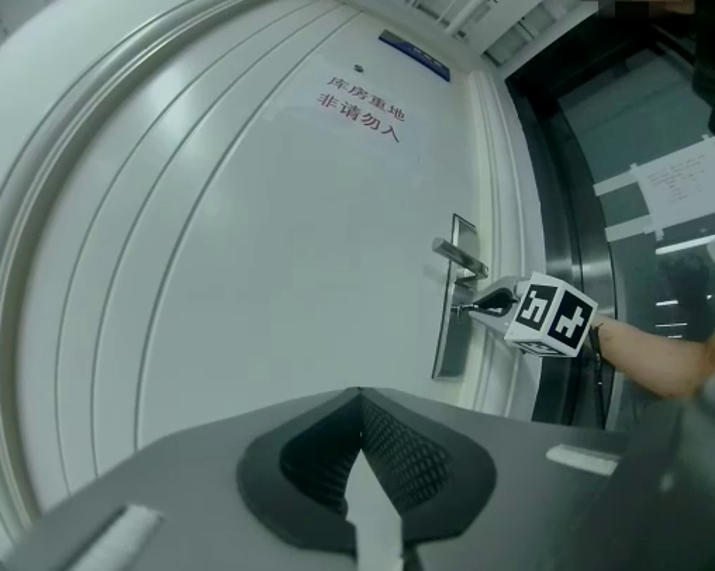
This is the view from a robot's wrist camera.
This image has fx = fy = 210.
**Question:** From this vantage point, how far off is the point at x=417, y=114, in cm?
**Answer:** approximately 43.3cm

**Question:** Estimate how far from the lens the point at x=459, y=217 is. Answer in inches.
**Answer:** approximately 16.6in

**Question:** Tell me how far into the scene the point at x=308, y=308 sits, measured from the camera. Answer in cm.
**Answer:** approximately 29.3cm

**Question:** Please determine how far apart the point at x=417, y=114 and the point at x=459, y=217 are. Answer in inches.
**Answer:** approximately 11.4in

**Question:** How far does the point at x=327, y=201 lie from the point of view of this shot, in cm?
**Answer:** approximately 32.2cm

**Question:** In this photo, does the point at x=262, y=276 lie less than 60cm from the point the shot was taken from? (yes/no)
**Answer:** yes

